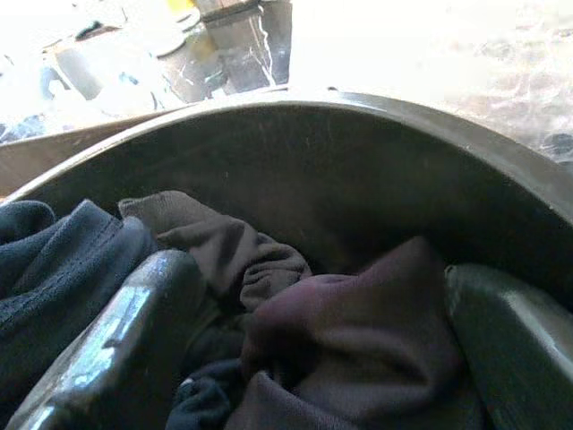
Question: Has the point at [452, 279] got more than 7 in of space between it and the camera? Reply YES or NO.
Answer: NO

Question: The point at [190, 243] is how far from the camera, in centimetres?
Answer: 17.0 cm

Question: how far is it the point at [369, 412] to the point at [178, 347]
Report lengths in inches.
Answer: 1.9 in

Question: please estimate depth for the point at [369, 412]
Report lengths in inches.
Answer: 3.4 in

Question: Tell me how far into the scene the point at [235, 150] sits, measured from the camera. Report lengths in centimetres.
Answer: 17.3 cm

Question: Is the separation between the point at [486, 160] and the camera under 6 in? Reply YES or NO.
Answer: YES

